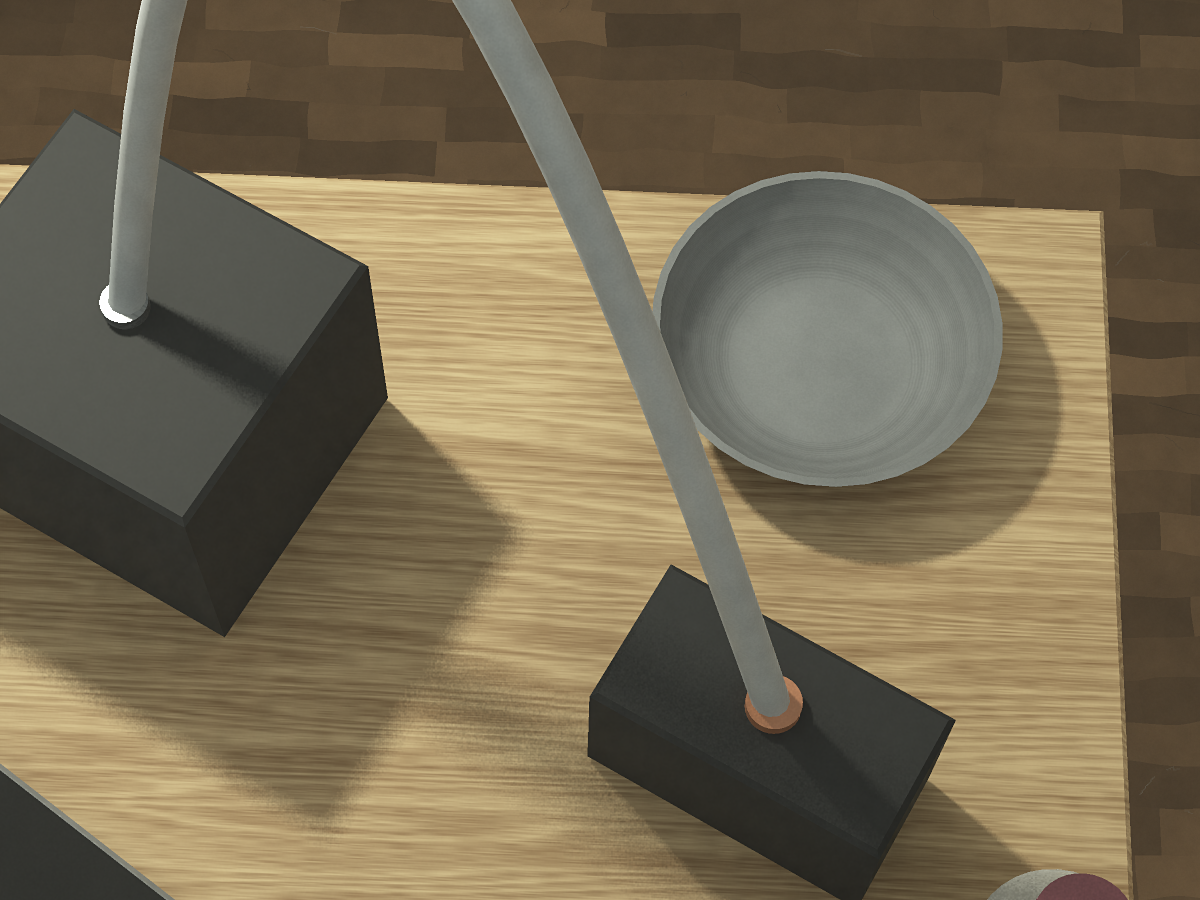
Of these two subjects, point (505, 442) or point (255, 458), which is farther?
point (505, 442)

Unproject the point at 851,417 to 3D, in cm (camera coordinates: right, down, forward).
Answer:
(9.2, -1.2, 93.1)

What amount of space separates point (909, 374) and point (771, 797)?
0.655 ft

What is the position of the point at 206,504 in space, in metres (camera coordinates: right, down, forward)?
(-0.125, 0.017, 0.808)

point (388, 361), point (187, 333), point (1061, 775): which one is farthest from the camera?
point (388, 361)

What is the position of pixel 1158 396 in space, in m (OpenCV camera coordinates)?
(0.382, -0.037, 1.738)

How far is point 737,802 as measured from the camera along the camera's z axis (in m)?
0.830

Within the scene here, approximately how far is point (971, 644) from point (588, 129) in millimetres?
973

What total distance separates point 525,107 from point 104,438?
0.242m

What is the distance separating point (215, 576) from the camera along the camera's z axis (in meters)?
0.852

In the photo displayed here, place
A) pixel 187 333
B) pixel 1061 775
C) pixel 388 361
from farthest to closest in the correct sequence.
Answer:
pixel 388 361 > pixel 1061 775 > pixel 187 333

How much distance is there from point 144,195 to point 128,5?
1121 millimetres

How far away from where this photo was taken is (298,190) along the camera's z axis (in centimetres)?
97.0

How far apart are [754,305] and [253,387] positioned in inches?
8.51

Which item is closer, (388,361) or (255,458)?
(255,458)

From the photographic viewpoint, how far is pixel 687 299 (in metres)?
0.932

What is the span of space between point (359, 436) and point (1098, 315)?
0.279 metres

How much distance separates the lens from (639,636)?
826mm

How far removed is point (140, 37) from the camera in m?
0.721

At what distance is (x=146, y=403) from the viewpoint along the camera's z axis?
2.674 feet

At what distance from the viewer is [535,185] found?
1797 millimetres

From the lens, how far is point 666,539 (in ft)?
3.001
